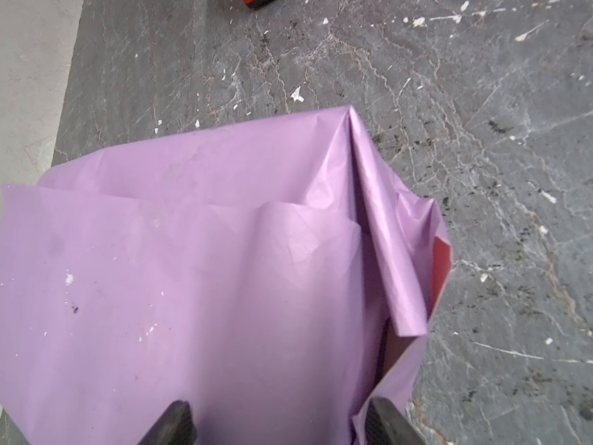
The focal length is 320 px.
**Question:** lateral/vertical alignment correction for the paper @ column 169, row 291
I need it in centimeters.
**Answer:** left by 3.7 and up by 2.4

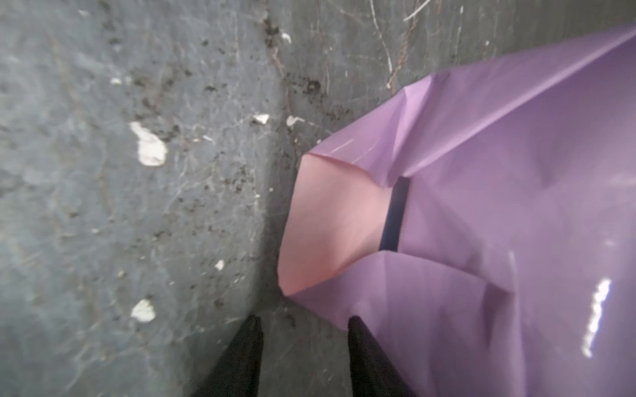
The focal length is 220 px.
**Question:** lateral/vertical alignment correction for the paper @ column 516, row 172
I need it in centimeters.
**Answer:** right by 6.6 and up by 6.4

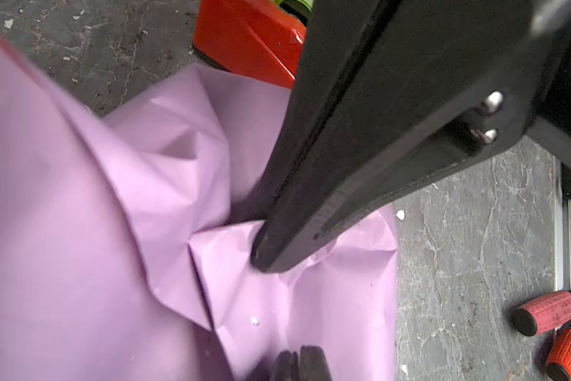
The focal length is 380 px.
**Question:** lateral/vertical alignment correction for the red tape dispenser @ column 251, row 19
I need it in centimeters.
**Answer:** left by 2.7 and up by 5.8

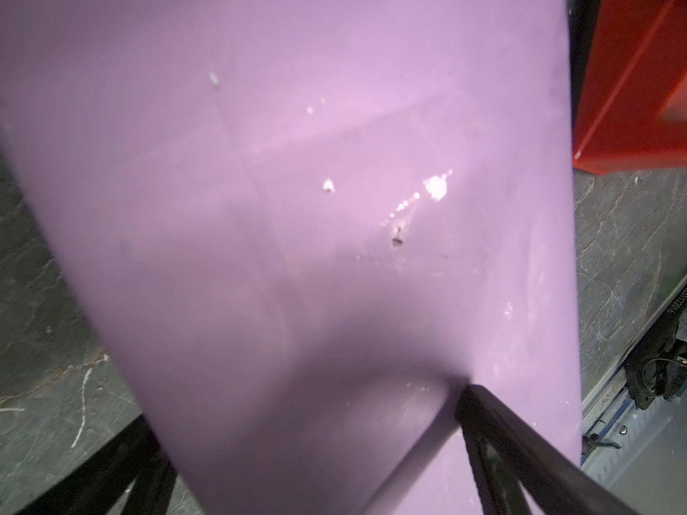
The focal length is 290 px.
**Question:** lateral/vertical alignment correction for the paper @ column 315, row 179
I need it in centimeters.
**Answer:** left by 0.1 and up by 7.4

